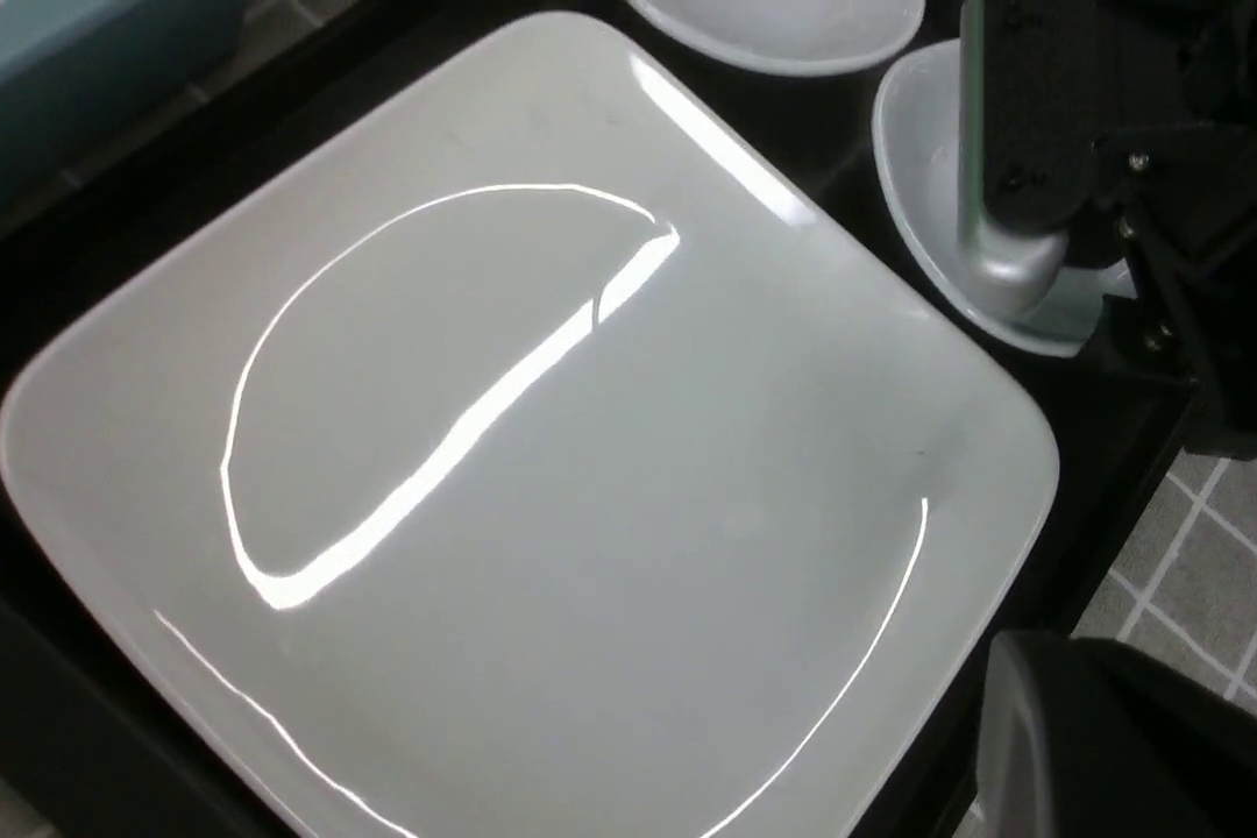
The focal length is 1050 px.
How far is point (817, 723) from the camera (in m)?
0.292
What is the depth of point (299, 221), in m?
0.306
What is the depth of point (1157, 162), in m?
0.265
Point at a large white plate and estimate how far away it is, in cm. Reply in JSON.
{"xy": [527, 481], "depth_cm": 30.1}
